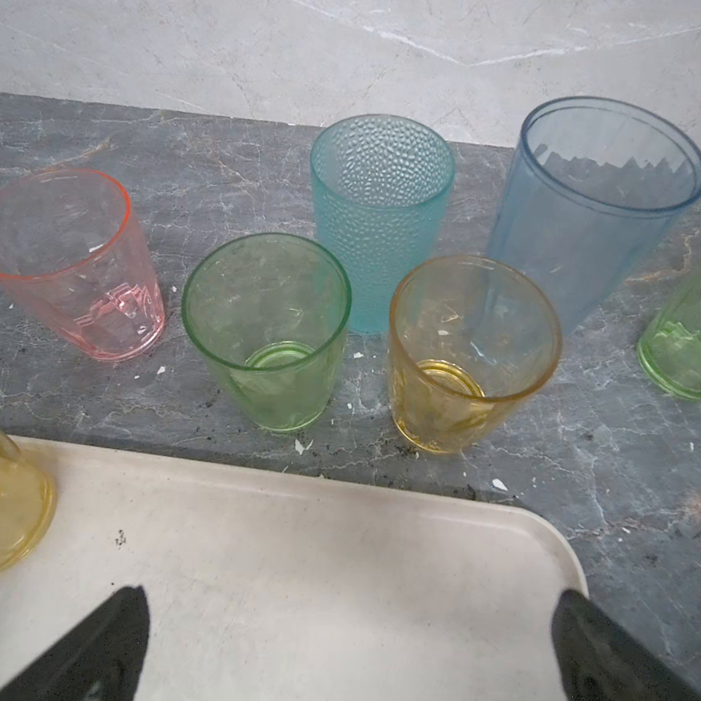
What horizontal direction, left or right, takes the pale blue tumbler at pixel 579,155 to the tray at pixel 353,609 in this picture?
Answer:
left
If the gripper has to reach the pale blue tumbler, which way should it move vertically in the image, up or down?
Answer:
up
Considering only the image's vertical axis, to reach the pale blue tumbler, which way does the tray at pixel 353,609 need to move?
Answer:
up
